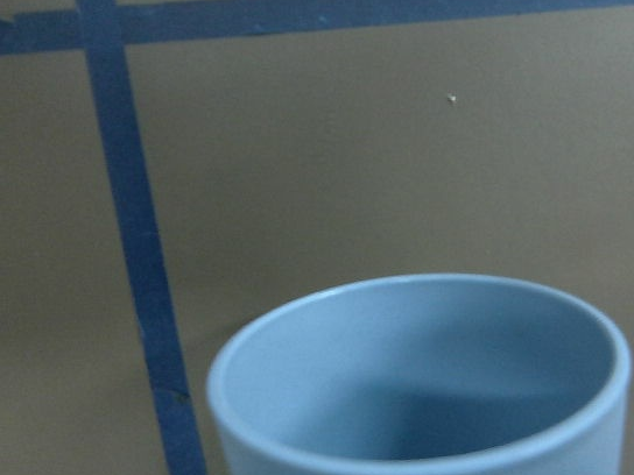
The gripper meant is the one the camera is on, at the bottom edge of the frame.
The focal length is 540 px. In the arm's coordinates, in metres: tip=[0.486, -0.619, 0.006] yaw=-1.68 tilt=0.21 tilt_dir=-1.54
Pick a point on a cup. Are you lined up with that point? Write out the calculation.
Cup: at (421, 415)
Where the gripper would land: (409, 462)
Error right in the picture ≈ 0.003 m
Error up in the picture ≈ 0.016 m
Picture right, in the arm's axes = (cos(yaw), sin(yaw)) = (cos(-1.68), sin(-1.68)) = (-0.109, -0.994)
Picture up, in the arm's axes = (-sin(yaw), cos(yaw)) = (0.994, -0.109)
Move = error right * picture right + error up * picture up = 0.003 * (-0.109, -0.994) + 0.016 * (0.994, -0.109) = (0.016, -0.005) m
New position = tip + move = (0.486, -0.619) + (0.016, -0.005) = (0.502, -0.624) m
Distance to move = sqrt(0.016^2 + (-0.005)^2) = 0.017 m
Lined up (within 0.02 m)? 0.017 < 0.02, so yes
